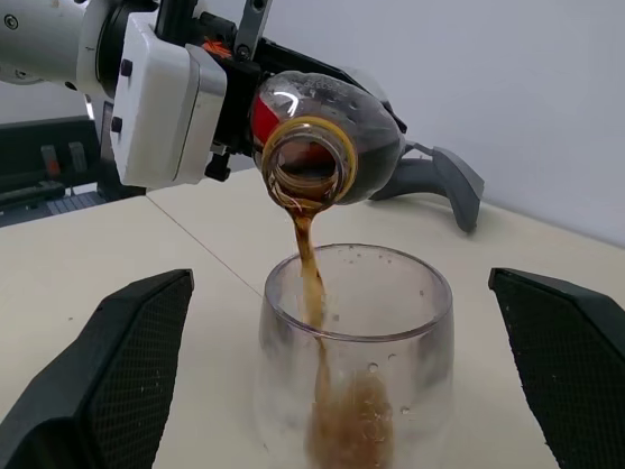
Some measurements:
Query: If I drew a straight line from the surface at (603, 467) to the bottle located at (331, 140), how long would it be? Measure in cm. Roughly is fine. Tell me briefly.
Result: Best guess: 10 cm.
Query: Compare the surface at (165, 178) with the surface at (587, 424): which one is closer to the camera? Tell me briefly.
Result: the surface at (587, 424)
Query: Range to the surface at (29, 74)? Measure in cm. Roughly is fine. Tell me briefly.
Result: That's 22 cm.
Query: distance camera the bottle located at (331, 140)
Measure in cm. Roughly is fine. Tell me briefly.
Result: About 14 cm.
